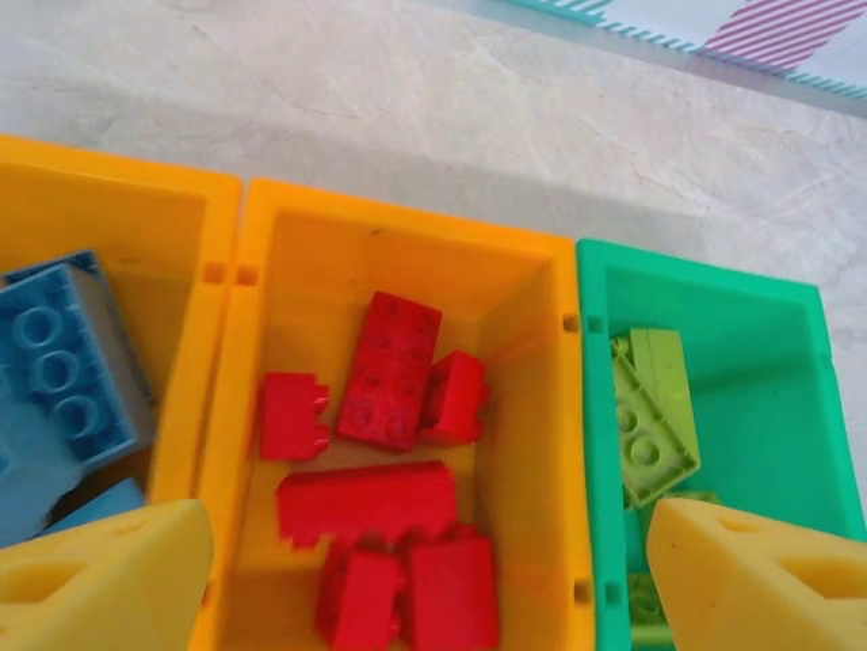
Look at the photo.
For a person standing where the camera is and facing the same way, which hand, right or left, is farther from the blue brick at (64, 358)? right
Where, right or left, would the lime green lego at (657, 461) be in a left-right mirrored copy of the picture? left
If a horizontal line sweeps down the photo from its top edge, which would it touch first, the blue brick at (64, 358) or the lime green lego at (657, 461)? the blue brick
